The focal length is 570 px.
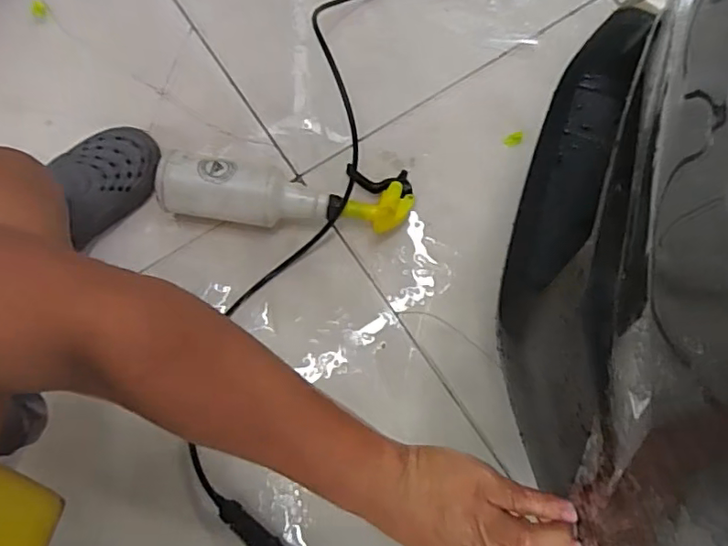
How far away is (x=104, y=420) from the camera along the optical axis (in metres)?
0.712

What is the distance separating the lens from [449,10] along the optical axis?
0.927m

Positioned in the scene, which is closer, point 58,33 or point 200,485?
point 200,485

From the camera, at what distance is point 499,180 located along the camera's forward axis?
32.80 inches

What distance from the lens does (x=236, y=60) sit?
92.1 cm

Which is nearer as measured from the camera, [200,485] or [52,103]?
[200,485]

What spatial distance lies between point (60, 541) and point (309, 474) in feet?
1.537

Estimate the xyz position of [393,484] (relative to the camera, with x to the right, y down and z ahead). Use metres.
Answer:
(0.020, 0.144, 0.386)

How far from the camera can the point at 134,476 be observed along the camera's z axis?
709mm

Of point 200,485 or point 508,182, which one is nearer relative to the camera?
point 200,485

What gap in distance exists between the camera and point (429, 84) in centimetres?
89.3

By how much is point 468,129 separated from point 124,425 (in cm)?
63.4

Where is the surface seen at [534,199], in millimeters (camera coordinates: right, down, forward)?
(158, -68, 521)

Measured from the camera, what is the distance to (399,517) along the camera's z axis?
389mm

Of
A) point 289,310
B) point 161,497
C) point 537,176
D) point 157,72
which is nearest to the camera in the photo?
point 537,176

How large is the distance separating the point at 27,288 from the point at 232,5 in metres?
0.807

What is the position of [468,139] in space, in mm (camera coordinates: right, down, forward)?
(159, -202, 857)

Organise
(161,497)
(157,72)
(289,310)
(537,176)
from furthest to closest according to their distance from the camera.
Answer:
1. (157,72)
2. (289,310)
3. (161,497)
4. (537,176)

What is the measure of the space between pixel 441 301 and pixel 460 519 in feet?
1.425

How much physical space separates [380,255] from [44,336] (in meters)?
0.548

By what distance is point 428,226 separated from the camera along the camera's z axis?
2.723ft

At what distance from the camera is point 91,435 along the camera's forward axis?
2.318 ft
